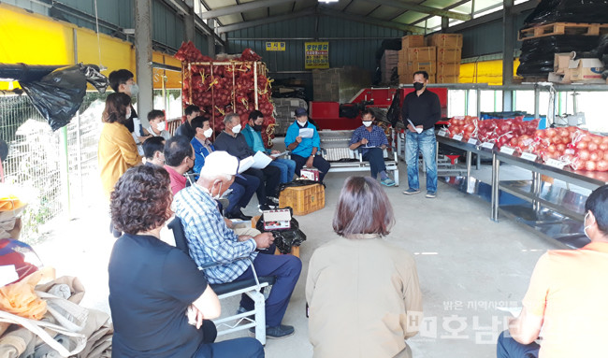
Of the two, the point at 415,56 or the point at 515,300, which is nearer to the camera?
the point at 515,300

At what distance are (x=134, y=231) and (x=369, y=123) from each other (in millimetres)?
6251

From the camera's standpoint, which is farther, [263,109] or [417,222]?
[263,109]

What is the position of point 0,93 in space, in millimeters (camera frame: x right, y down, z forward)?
(-2485, -697, 4309)

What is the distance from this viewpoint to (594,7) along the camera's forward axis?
273 inches

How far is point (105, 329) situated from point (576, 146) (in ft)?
13.1

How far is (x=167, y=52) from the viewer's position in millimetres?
11609

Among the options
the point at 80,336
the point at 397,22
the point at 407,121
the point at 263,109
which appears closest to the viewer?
the point at 80,336

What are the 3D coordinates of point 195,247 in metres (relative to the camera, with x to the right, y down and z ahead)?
(-0.60, 0.38, 2.91)

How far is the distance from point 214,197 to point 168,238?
0.45 metres

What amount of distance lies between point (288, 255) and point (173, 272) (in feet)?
4.84

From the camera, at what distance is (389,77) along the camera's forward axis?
16.9 meters

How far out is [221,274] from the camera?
3014mm

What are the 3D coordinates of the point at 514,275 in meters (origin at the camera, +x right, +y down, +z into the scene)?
(1.72, 0.78, 4.29)

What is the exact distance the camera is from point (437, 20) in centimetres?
1825

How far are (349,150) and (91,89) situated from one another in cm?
381

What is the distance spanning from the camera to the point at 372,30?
20.9m

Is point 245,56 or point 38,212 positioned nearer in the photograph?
point 38,212

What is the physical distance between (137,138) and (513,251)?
3.75m

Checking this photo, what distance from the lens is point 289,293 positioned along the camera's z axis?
10.7 ft

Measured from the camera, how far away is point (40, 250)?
4.91 m

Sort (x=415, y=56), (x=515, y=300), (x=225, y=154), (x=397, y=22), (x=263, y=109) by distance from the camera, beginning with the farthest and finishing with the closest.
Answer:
(x=397, y=22)
(x=415, y=56)
(x=263, y=109)
(x=515, y=300)
(x=225, y=154)

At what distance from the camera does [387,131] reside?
1171 cm
